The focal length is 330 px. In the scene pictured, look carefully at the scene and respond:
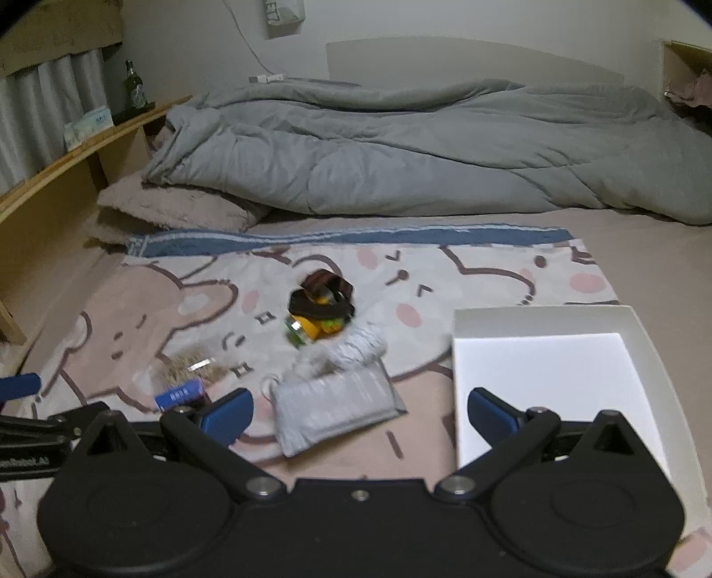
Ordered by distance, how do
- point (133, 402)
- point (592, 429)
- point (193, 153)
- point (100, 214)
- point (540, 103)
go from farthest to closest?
point (540, 103), point (100, 214), point (193, 153), point (133, 402), point (592, 429)

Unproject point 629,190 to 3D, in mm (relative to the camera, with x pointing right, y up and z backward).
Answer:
(674, 299, -596)

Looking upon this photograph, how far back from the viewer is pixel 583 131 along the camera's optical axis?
65.5cm

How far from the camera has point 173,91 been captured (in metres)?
0.967

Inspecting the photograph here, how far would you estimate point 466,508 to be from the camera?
49mm

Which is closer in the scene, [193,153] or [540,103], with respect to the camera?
[193,153]

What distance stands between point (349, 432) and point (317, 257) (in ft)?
1.010

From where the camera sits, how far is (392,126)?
2.399 feet

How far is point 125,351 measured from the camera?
44.6 centimetres

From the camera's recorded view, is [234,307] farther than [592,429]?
Yes

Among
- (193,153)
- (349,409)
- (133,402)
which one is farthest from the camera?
(193,153)

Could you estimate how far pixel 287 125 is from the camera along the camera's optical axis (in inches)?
28.77

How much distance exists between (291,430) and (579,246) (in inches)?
22.02

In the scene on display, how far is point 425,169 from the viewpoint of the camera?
66.7 centimetres

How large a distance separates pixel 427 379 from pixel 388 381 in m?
0.049

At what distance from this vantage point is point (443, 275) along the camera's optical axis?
0.507 meters

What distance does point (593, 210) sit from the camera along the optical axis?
2.179ft

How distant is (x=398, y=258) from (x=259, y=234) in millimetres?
365

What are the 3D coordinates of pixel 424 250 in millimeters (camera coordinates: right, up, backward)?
(102, 97, -538)

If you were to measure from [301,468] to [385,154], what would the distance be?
64.8cm

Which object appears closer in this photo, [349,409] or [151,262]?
[349,409]

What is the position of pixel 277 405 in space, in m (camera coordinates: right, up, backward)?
(-0.084, -0.095, -0.311)

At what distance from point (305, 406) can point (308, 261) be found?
0.295 m
